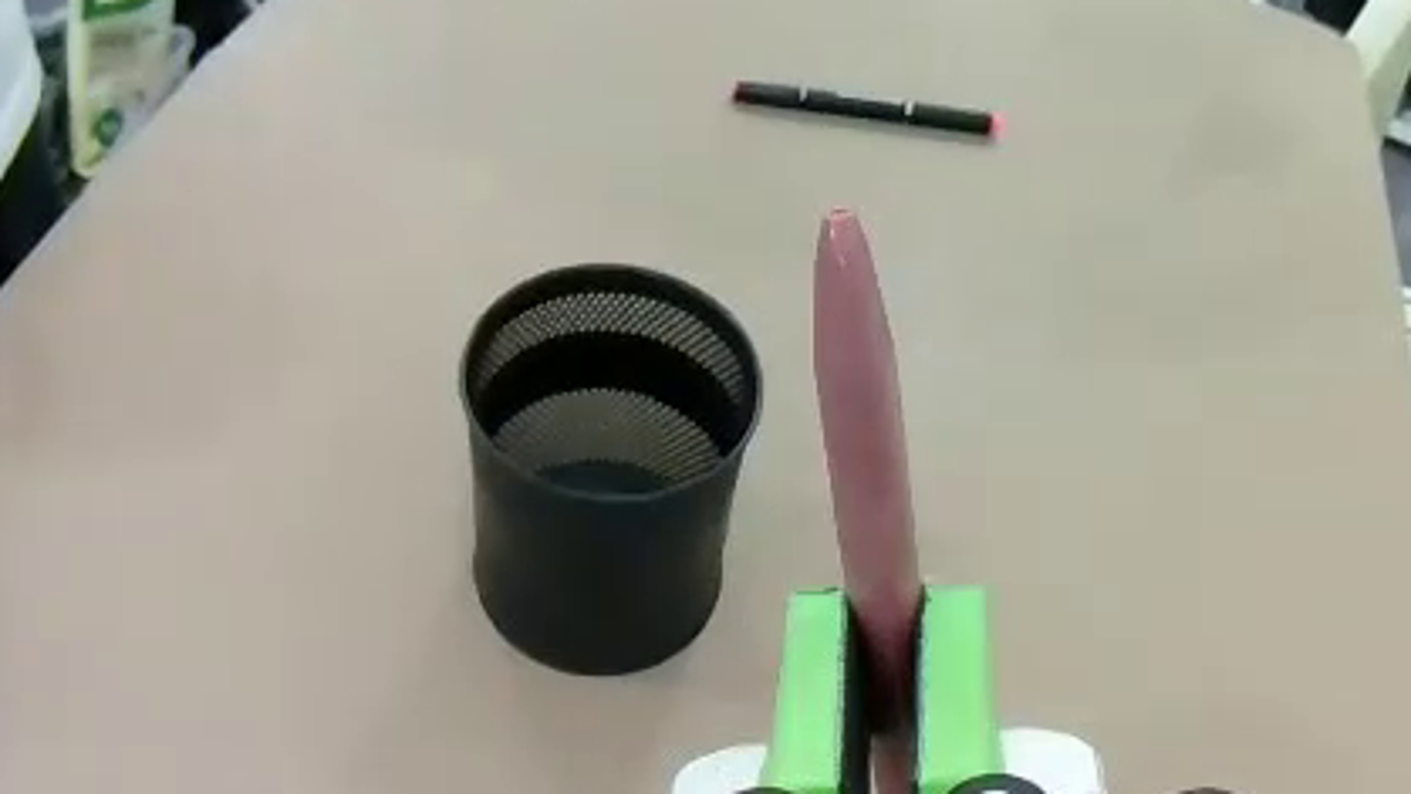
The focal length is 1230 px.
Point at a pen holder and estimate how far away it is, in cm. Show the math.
Position in the image: (612, 380)
Edges: (612, 268), (612, 670)
Apparent size = 670 - 268 = 402 px
Physical size ≈ 12.3 cm
Depth = focal length × physical size / apparent size = 1230 × 12.3 / 402 = 37.6 cm
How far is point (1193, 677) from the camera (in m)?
0.418
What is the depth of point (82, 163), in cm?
145.8
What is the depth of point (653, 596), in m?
0.344
